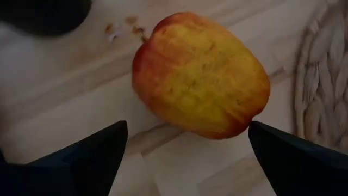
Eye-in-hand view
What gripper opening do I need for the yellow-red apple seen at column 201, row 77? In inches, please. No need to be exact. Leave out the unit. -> 3
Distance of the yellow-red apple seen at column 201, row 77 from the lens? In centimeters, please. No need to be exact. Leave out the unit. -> 9
